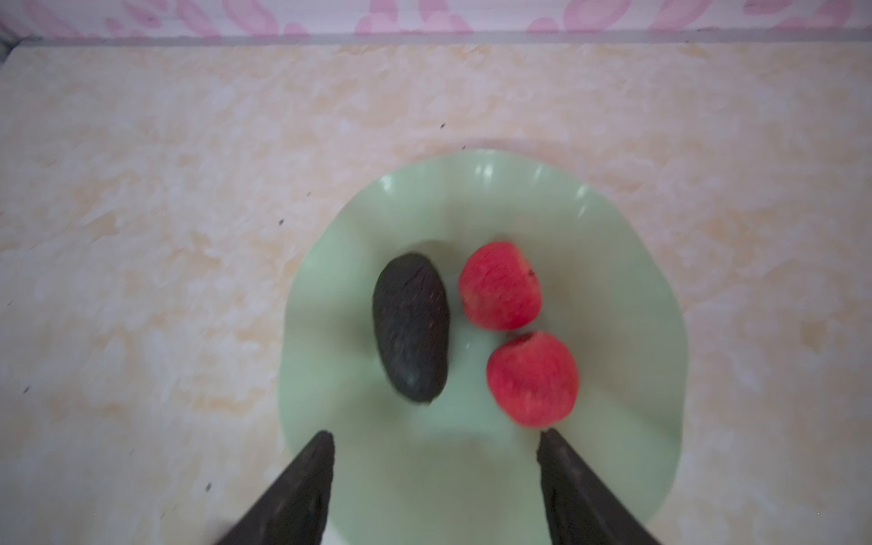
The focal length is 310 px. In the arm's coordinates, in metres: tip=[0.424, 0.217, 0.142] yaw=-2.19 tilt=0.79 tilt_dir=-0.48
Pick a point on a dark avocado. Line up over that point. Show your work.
Dark avocado: pixel (410, 301)
Spot straight below the gripper: (455, 406)
Error right in the image ≈ -0.024 m
Error up in the image ≈ 0.061 m
Image right, in the arm's axes = (cos(yaw), sin(yaw)) = (cos(-2.19), sin(-2.19)) = (-0.580, -0.814)
Image up, in the arm's axes = (-sin(yaw), cos(yaw)) = (0.814, -0.580)
Move = error right × image right + error up × image up = -0.024 × (-0.580, -0.814) + 0.061 × (0.814, -0.580) = (0.064, -0.016) m
New position = tip + move = (0.424, 0.217) + (0.064, -0.016) = (0.488, 0.201) m
Length of the move = √(0.064² + (-0.016)²) = 0.066 m
Lined up before moving (within 0.02 m)? 0.066 ≥ 0.02, so no
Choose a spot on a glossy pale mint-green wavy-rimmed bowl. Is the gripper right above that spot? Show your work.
Glossy pale mint-green wavy-rimmed bowl: pixel (437, 470)
Spot straight below the gripper: (455, 406)
Error right in the image ≈ -0.011 m
Error up in the image ≈ -0.033 m
Image right, in the arm's axes = (cos(yaw), sin(yaw)) = (cos(-2.19), sin(-2.19)) = (-0.580, -0.814)
Image up, in the arm's axes = (-sin(yaw), cos(yaw)) = (0.814, -0.580)
Move = error right × image right + error up × image up = -0.011 × (-0.580, -0.814) + (-0.033) × (0.814, -0.580) = (-0.020, 0.028) m
New position = tip + move = (0.424, 0.217) + (-0.020, 0.028) = (0.404, 0.245) m
Length of the move = √((-0.020)² + 0.028²) = 0.034 m
Lined up (within 0.02 m)? 0.034 ≥ 0.02, so no
